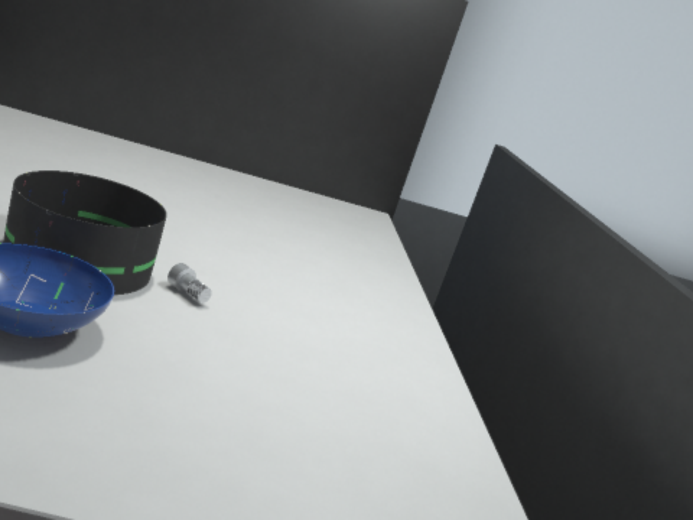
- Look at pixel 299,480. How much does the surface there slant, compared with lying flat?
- 0 degrees
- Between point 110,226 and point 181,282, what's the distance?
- 14.9 centimetres
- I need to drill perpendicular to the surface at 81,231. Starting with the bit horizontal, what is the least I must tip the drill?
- 0 degrees
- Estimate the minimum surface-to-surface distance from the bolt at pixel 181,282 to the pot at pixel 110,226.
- 1.9 centimetres
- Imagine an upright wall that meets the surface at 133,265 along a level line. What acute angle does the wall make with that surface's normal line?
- 89 degrees
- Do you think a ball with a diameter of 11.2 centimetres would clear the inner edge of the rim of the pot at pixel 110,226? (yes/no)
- yes
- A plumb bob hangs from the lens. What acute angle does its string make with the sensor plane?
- 17 degrees
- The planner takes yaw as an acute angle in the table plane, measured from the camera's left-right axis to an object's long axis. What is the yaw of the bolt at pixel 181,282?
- 44 degrees
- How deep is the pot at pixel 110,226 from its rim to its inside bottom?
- 7.9 centimetres
